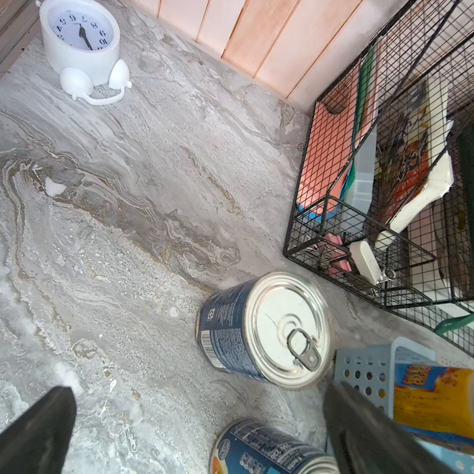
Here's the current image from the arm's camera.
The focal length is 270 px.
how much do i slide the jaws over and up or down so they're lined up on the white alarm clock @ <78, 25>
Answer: Left: 145 millimeters and up: 162 millimeters
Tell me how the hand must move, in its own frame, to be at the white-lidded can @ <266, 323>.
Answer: Right: 51 millimeters, down: 57 millimeters and forward: 95 millimeters
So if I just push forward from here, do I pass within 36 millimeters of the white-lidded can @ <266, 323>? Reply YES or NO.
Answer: NO
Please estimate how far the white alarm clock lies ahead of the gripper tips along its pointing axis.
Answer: Approximately 332 millimeters
